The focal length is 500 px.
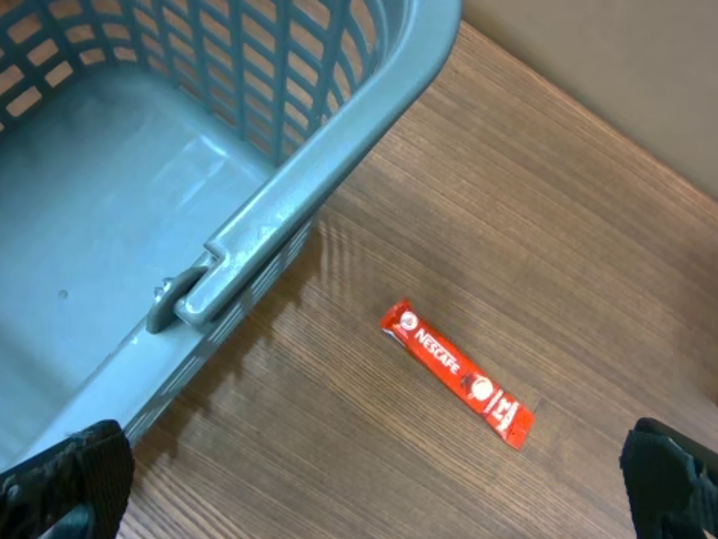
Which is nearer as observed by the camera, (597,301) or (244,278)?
(244,278)

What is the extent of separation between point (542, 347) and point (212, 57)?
0.353 meters

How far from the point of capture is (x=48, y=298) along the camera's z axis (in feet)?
1.232

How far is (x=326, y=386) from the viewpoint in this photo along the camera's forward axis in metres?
0.409

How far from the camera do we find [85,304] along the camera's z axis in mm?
378

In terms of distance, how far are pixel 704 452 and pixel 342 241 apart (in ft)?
1.240

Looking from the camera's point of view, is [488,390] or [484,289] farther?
[484,289]

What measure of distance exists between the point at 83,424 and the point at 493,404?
344mm

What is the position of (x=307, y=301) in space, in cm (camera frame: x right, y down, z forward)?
(-4.3, 2.7, 42.6)

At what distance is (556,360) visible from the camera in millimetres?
437

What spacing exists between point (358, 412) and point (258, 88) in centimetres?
25.9

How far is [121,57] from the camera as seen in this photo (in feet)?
1.352

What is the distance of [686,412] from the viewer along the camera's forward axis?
0.437 m

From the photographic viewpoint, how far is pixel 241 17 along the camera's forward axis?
295 mm

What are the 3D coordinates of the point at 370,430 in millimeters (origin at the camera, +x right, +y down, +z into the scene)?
(10, 131, 404)

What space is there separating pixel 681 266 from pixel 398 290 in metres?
0.288

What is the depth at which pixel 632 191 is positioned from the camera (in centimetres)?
49.1

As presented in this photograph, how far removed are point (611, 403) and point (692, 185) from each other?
9.86 inches

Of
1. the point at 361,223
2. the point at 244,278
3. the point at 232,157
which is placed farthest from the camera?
the point at 361,223

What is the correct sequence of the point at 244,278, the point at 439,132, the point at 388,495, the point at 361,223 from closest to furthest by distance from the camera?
the point at 244,278
the point at 388,495
the point at 361,223
the point at 439,132

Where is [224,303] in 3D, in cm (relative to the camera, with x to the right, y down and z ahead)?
(-3.6, 0.9, 13.5)

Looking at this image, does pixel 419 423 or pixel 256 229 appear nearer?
pixel 256 229

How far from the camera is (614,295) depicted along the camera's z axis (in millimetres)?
459
